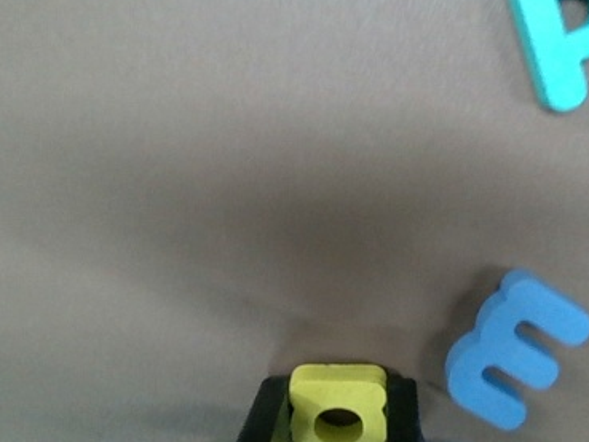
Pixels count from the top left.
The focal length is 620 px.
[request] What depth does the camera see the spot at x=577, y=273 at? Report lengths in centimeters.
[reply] 14.5
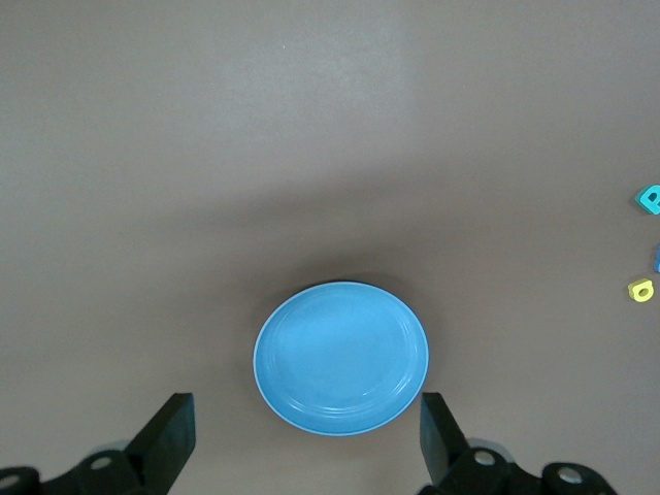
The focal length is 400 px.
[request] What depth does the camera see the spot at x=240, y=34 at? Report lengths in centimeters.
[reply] 37.0
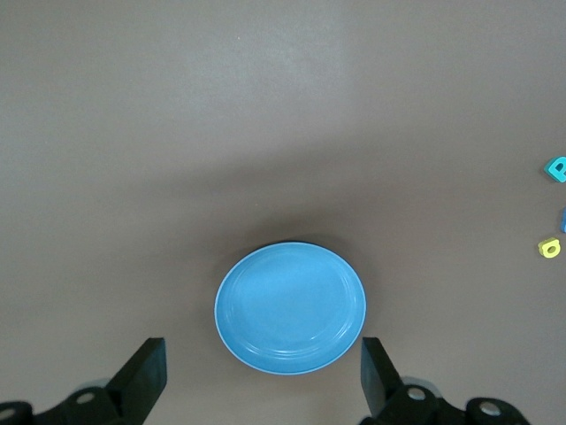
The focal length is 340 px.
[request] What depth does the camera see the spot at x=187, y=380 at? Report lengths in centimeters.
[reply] 49.8
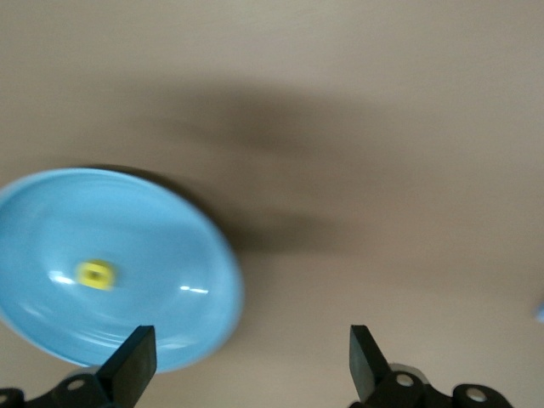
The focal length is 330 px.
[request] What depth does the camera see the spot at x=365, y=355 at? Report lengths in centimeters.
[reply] 12.2
